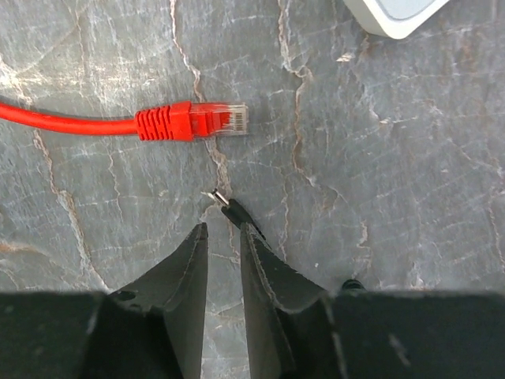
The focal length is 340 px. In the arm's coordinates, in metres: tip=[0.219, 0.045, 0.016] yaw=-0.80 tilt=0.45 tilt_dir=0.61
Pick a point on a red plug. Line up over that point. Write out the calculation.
Red plug: at (178, 121)
Going straight down, the gripper lands at: (222, 216)
Gap right in the picture ≈ -0.018 m
Gap up in the picture ≈ 0.048 m
Picture right, in the arm's axes = (cos(yaw), sin(yaw)) = (cos(-0.80), sin(-0.80)) = (0.697, -0.717)
Picture up, in the arm's axes = (-sin(yaw), cos(yaw)) = (0.717, 0.697)
Move = gap right * picture right + gap up * picture up = -0.018 * (0.697, -0.717) + 0.048 * (0.717, 0.697) = (0.022, 0.046) m
New position = tip + move = (0.219, 0.045) + (0.022, 0.046) = (0.241, 0.091) m
Distance to move = sqrt(0.022^2 + 0.046^2) = 0.051 m
Lined up already (within 0.02 m)? 0.051 >= 0.02, so no
